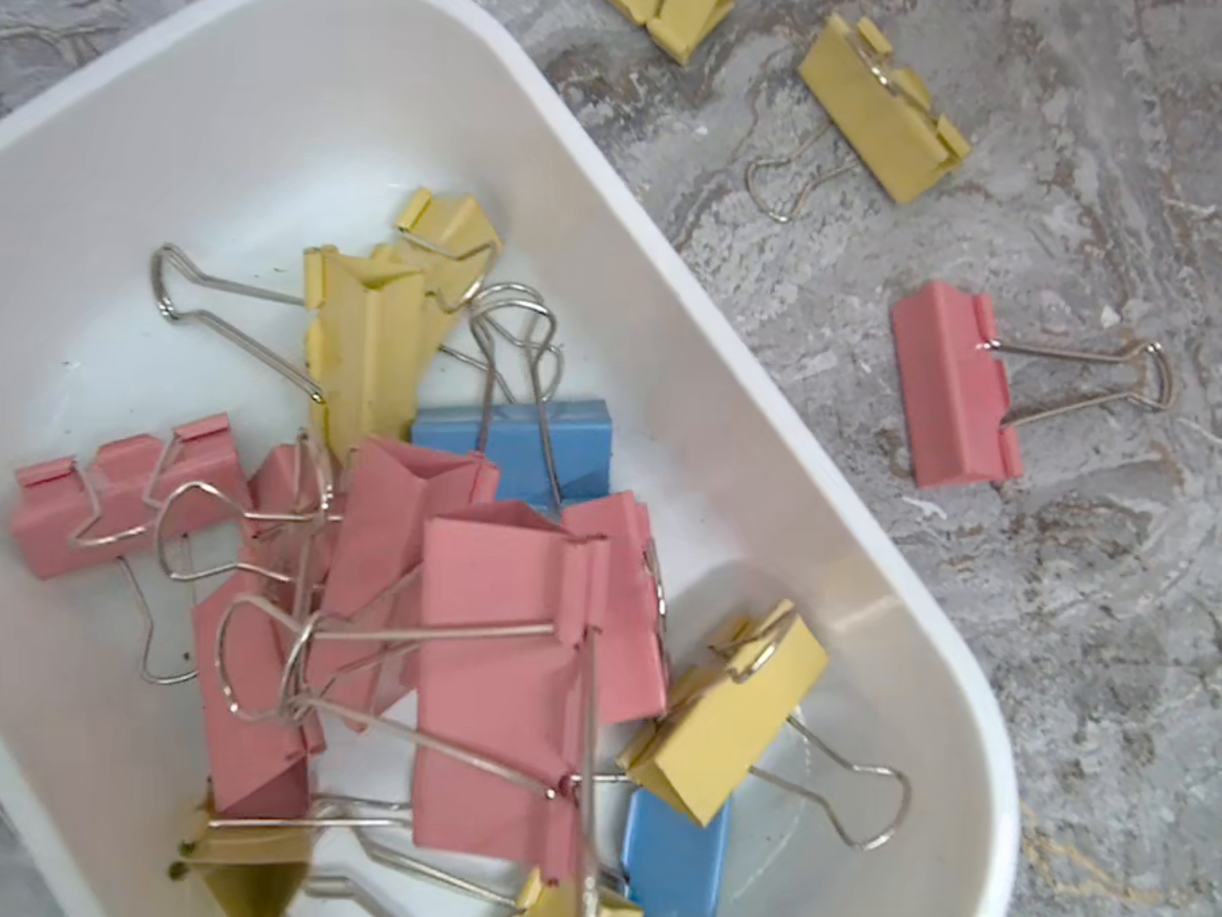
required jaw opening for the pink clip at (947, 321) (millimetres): 29
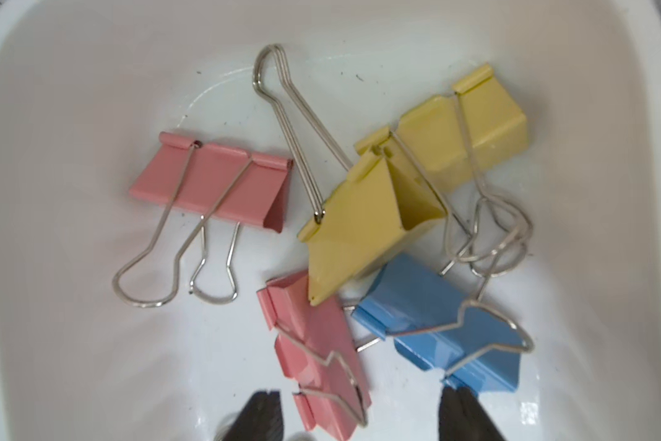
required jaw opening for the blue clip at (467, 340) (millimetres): 27
